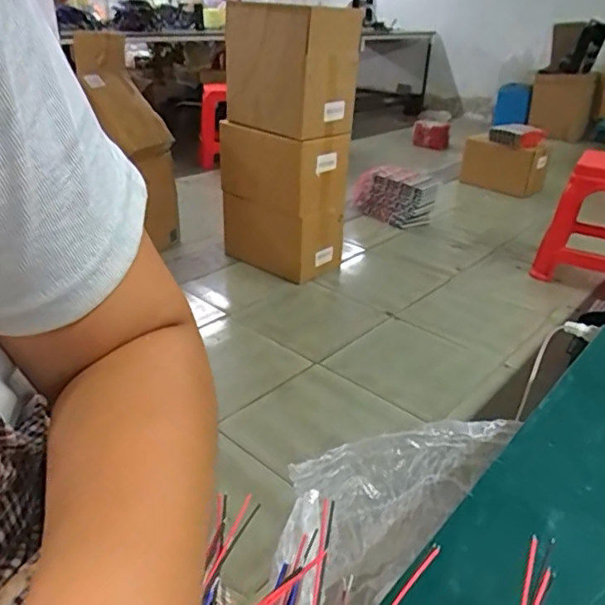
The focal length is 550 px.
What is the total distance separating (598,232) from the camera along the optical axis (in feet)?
6.901

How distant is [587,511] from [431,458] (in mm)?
184

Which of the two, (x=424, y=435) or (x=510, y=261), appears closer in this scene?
(x=424, y=435)

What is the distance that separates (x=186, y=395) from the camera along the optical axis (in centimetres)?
25.5

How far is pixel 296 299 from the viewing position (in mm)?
1885

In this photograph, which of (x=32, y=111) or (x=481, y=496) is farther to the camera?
(x=481, y=496)

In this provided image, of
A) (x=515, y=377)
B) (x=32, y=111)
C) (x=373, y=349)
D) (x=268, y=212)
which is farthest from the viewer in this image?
(x=268, y=212)

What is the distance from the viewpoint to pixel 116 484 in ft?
0.623

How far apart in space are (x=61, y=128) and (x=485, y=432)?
391 mm

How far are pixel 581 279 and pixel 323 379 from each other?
1.081 metres

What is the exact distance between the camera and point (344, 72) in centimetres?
163.9

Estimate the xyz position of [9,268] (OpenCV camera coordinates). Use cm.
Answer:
(-11.2, -1.3, 20.8)

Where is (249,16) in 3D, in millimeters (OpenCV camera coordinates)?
(-159, -852, 1623)

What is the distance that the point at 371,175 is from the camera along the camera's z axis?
93.28 inches

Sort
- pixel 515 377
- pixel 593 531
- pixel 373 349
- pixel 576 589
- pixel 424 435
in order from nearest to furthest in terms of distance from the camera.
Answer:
pixel 576 589
pixel 593 531
pixel 424 435
pixel 515 377
pixel 373 349

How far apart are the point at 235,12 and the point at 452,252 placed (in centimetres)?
116.3

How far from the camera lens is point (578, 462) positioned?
0.336 m

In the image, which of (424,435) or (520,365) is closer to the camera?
(424,435)

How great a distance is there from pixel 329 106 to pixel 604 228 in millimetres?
1166

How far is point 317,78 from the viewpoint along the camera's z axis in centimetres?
161.2

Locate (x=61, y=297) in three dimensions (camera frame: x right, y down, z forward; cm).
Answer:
(-10.0, -0.2, 22.6)

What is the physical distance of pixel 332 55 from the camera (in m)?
1.595

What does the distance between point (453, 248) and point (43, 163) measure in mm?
2095
